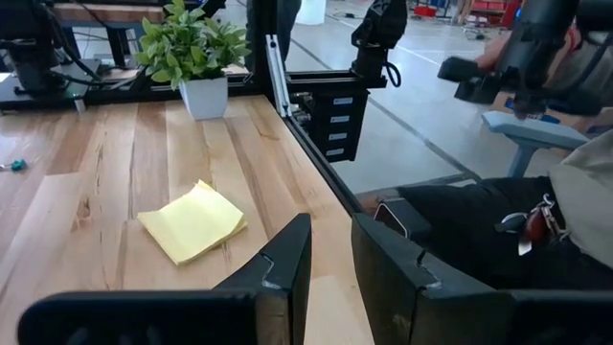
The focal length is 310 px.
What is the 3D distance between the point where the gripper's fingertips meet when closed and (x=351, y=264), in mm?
194

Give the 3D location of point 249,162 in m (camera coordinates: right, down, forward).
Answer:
(-0.079, -0.017, 0.415)

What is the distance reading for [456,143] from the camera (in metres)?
2.34

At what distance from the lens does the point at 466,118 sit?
9.082 ft

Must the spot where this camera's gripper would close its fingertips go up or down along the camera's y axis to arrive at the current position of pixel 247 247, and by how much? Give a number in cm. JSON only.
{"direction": "down", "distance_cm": 5.0}

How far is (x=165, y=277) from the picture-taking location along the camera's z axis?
0.26m

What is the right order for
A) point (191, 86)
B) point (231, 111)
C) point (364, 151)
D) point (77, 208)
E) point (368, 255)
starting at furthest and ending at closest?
point (364, 151), point (231, 111), point (191, 86), point (77, 208), point (368, 255)

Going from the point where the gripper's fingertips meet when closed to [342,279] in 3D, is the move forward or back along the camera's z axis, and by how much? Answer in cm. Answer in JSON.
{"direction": "forward", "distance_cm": 16.6}

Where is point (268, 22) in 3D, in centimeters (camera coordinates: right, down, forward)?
(-7.0, -26.6, 53.8)

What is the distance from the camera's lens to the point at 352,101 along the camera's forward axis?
676 mm

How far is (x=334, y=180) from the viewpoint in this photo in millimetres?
394

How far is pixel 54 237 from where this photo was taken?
11.24 inches

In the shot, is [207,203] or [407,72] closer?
[207,203]

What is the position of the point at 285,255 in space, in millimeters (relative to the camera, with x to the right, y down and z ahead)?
(-5, 19, 72)

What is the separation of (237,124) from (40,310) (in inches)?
19.12

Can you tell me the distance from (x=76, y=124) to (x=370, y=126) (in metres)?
2.17

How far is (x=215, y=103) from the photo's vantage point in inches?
19.37

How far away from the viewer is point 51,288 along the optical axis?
244mm

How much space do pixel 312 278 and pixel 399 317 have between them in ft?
0.71

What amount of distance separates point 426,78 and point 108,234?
3.88m

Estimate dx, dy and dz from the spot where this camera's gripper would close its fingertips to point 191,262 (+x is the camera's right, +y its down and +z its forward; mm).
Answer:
(-116, 59, 168)

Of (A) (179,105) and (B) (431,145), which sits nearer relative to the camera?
(A) (179,105)

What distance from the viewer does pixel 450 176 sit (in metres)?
1.96

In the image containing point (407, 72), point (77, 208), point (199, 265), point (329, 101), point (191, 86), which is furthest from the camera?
point (407, 72)

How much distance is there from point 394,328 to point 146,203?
328 mm

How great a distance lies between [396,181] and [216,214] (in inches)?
65.72

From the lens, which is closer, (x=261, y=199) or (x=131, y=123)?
(x=261, y=199)
